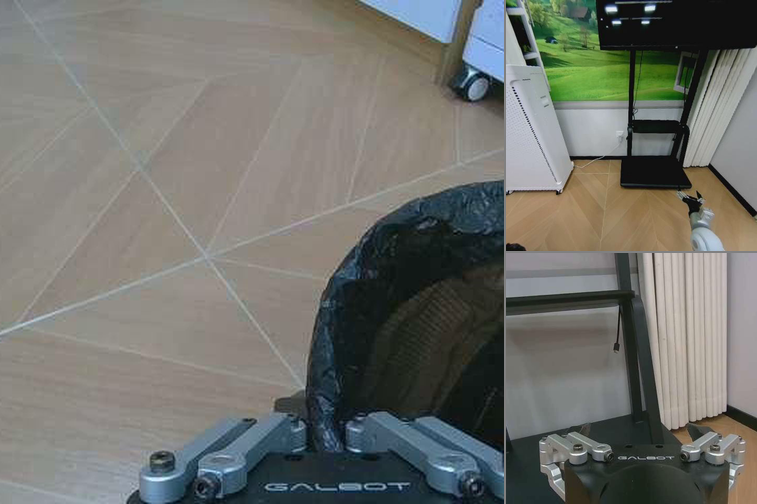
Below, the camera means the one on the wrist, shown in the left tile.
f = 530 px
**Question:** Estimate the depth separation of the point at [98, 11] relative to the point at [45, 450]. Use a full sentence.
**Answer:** Taking the point at [45, 450] as the reference, the point at [98, 11] is farther away by 74.2cm.

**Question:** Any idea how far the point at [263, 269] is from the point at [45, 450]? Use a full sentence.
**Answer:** The segment joining the point at [263, 269] and the point at [45, 450] has a length of 27.3cm.

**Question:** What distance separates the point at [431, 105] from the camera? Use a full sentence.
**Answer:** Relative to the camera, the point at [431, 105] sits at a depth of 86.9cm.

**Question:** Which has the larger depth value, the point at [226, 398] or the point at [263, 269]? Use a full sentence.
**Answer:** For the point at [226, 398] versus the point at [263, 269], the deeper object is the point at [263, 269].

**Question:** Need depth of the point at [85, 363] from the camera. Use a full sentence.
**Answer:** Seen from the camera, the point at [85, 363] lies at a depth of 48.3cm.

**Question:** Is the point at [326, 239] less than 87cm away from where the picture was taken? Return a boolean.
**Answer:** True

